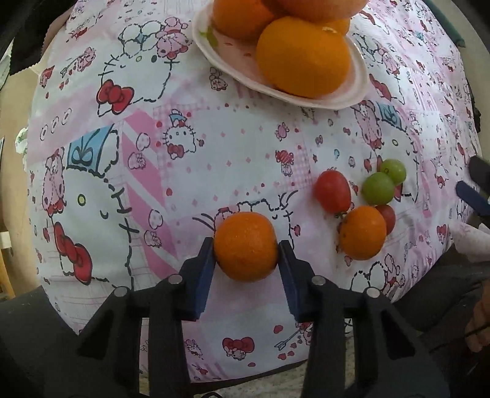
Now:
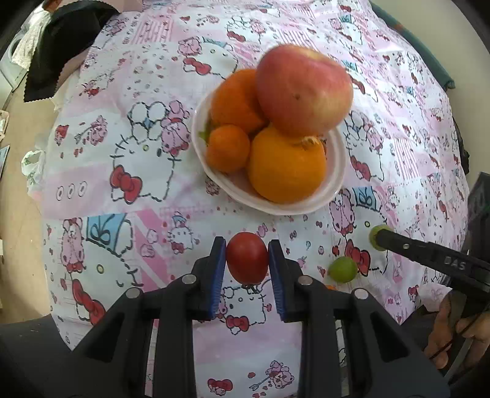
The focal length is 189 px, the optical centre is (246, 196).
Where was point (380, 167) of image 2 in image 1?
[399, 90]
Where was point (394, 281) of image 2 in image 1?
[424, 215]
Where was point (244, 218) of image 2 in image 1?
[260, 116]
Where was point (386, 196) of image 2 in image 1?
[408, 120]
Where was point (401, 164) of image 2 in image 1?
[419, 94]
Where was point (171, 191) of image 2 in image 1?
[168, 89]
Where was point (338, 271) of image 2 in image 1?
[373, 188]
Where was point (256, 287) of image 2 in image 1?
[280, 201]
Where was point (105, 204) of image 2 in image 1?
[90, 122]
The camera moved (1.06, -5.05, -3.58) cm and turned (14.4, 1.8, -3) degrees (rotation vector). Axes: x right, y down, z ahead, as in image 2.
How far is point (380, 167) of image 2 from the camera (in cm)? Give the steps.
Match in image 1: (399, 90)
Lens distortion: too large to triangulate
Depth by eye ≈ 26.5 cm
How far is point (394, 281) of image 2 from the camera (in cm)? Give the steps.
Match in image 1: (424, 215)
Lens distortion: too large to triangulate
Depth by eye ≈ 20.7 cm
